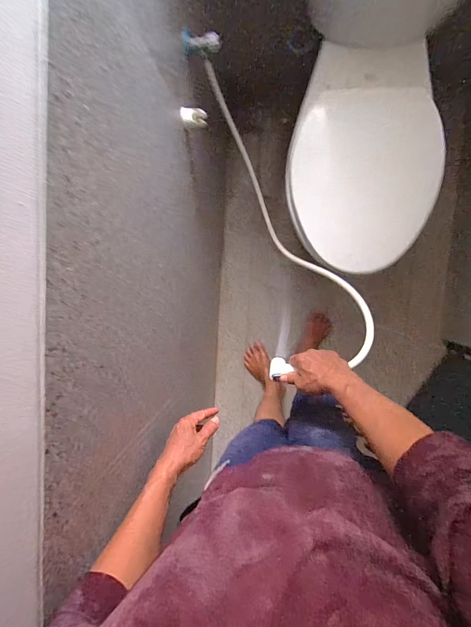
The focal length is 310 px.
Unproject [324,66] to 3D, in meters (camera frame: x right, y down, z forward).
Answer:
(0.207, -0.577, 0.725)

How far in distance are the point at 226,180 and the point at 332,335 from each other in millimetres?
619

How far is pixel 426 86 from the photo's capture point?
671 mm

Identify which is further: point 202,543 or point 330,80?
point 330,80

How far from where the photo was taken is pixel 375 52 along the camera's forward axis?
0.704 metres

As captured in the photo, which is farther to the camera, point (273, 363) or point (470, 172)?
point (470, 172)

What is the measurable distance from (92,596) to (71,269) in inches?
12.67

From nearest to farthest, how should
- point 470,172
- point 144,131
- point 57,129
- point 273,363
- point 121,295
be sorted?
point 57,129 < point 121,295 < point 144,131 < point 273,363 < point 470,172

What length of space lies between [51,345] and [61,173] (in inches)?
6.22

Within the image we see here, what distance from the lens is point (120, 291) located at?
40.2 cm

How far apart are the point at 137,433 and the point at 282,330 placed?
0.698 metres

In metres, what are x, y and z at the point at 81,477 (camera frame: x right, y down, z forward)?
(-0.173, 0.184, 0.349)

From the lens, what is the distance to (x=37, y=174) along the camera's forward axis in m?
0.258

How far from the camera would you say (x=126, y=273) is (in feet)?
1.365

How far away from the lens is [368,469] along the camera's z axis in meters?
0.433

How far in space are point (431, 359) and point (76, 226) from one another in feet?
3.617

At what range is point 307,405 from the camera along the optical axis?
2.212 feet

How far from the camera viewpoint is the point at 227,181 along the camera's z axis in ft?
3.312

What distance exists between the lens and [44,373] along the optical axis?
282mm

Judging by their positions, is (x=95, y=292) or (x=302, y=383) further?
(x=302, y=383)

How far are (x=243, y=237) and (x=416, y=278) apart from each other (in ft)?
1.951

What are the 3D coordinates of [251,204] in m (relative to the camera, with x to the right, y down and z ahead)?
(0.054, -0.364, 1.041)

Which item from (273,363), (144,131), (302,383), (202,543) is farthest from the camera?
(273,363)
